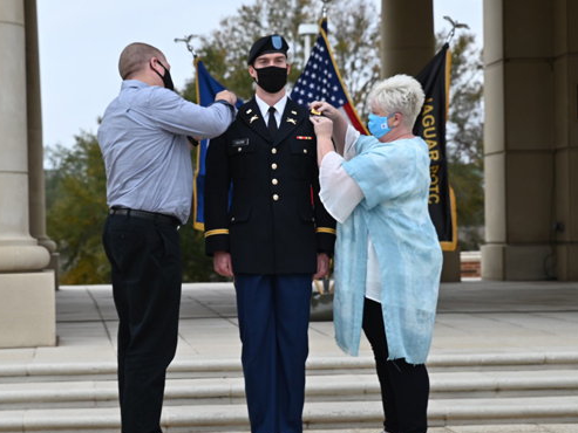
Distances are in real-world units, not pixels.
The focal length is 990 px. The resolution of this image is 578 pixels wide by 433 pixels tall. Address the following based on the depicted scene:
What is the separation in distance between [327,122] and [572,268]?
12.7 metres

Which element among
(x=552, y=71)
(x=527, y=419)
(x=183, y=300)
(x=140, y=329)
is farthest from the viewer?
(x=552, y=71)

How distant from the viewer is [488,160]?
1801 cm

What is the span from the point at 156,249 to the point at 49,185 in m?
48.6

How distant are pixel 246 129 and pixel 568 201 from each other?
12.8 m

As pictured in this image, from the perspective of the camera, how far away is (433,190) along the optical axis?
40.9ft

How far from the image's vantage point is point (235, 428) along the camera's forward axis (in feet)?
20.7

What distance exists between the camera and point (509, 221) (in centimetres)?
1740

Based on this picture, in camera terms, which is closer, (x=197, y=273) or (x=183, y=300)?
(x=183, y=300)

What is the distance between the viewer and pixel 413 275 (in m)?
4.92

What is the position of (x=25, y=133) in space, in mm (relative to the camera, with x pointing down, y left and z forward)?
(-726, 2317, 8759)

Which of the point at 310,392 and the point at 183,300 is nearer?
the point at 310,392

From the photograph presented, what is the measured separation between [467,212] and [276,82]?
109 feet

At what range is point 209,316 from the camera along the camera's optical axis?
11048 millimetres

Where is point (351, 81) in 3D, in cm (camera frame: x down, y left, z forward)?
(-470, -216, 3430)

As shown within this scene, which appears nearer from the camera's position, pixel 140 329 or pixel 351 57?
pixel 140 329

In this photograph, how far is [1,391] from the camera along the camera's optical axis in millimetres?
6672

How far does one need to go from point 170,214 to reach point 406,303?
49.6 inches

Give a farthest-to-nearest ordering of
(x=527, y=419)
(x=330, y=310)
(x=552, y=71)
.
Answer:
(x=552, y=71) > (x=330, y=310) > (x=527, y=419)

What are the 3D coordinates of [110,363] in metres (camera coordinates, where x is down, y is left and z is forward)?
(1.05, 1.27, 7.11)

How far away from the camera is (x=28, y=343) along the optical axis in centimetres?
821

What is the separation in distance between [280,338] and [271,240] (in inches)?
20.2

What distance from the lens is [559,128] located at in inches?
673
